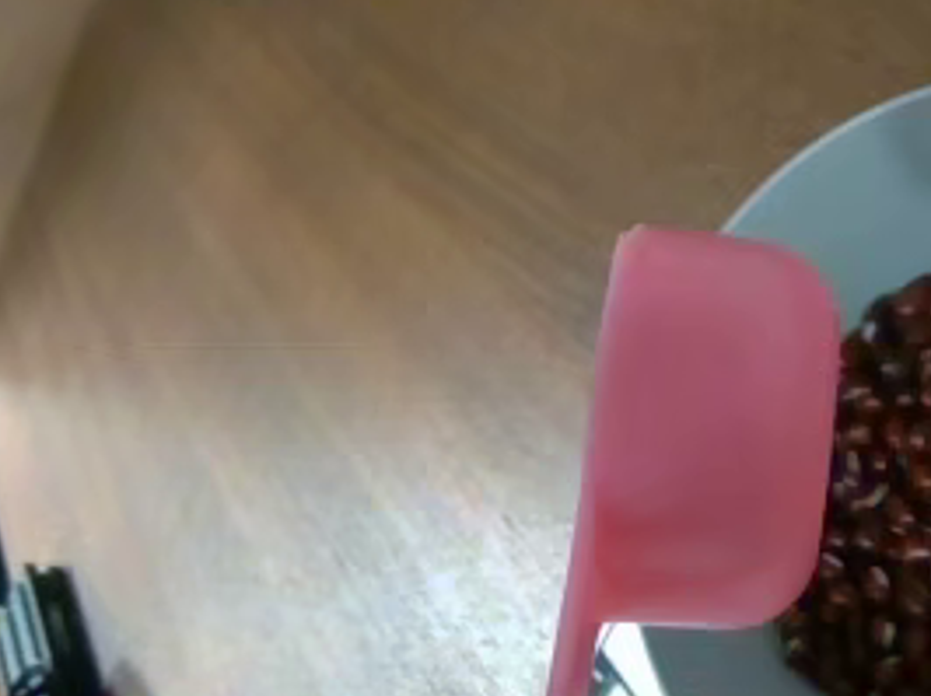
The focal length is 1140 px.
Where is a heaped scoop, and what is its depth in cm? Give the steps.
Position in the image: (715, 348)
Opposite edges: (583, 496), (818, 531)
Apparent size = √((818 - 583)² + (531 - 496)²) = 238 px
Actual size ≈ 2.3 cm
Distance = focal length · actual size / apparent size = 1140 · 2.3 / 238 = 11.0 cm
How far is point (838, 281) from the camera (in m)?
0.22
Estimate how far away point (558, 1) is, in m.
0.41
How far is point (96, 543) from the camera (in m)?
0.63
